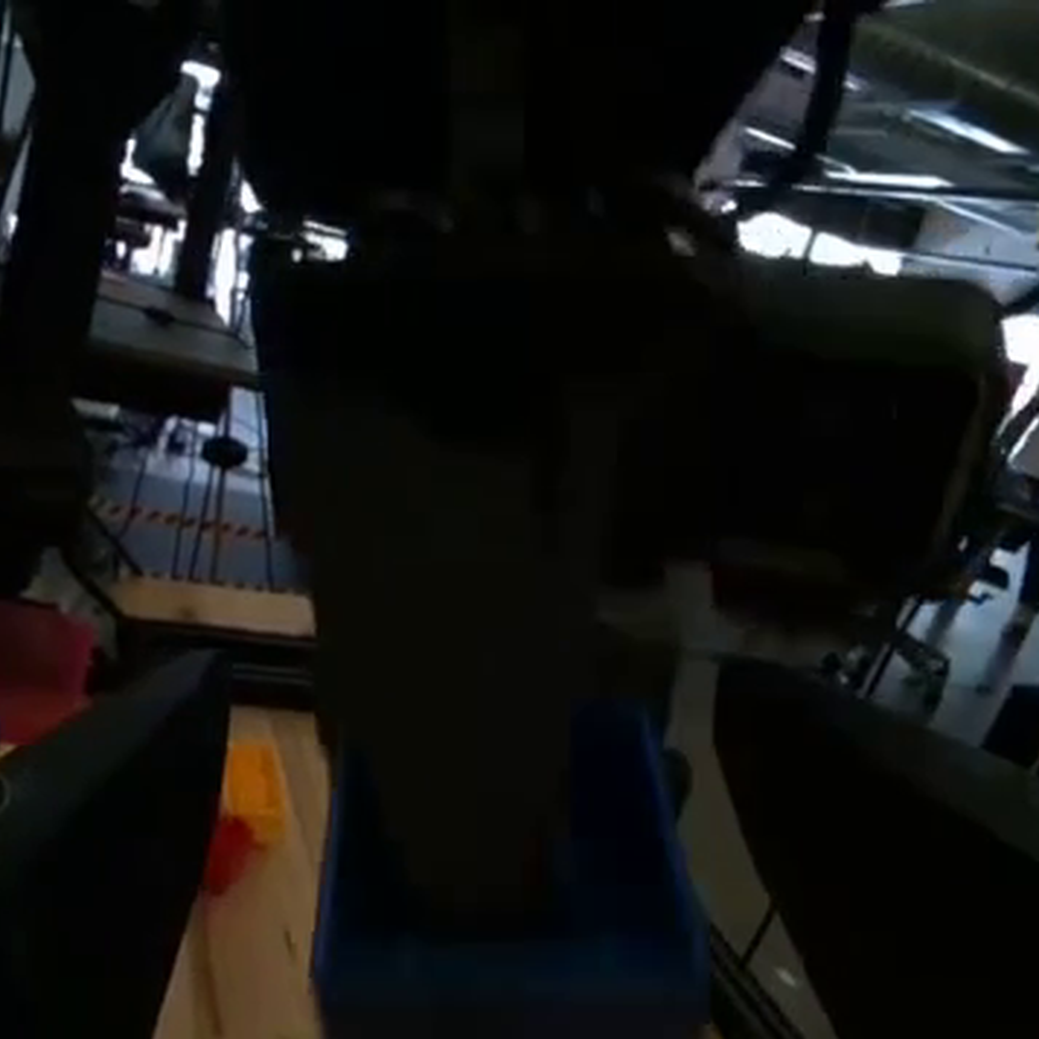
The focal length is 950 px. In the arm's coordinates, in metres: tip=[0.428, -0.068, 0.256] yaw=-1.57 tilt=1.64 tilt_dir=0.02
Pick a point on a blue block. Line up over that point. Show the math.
Blue block: at (624, 854)
Where the gripper would land: (482, 687)
Offset right in the picture: about 0.015 m
Offset up in the picture: about -0.019 m
Picture right, in the arm's axes = (cos(yaw), sin(yaw)) = (cos(-1.57), sin(-1.57)) = (0.001, -1.000)
Picture up, in the arm's axes = (-sin(yaw), cos(yaw)) = (1.000, 0.001)
Move = offset right * picture right + offset up * picture up = 0.015 * (0.001, -1.000) + (-0.019) * (1.000, 0.001) = (-0.019, -0.015) m
Target = tip + move = (0.428, -0.068) + (-0.019, -0.015) = (0.409, -0.083) m
Distance to move = sqrt((-0.019)^2 + (-0.015)^2) = 0.024 m
Lined up already (within 0.02 m)? 0.024 >= 0.02, so no
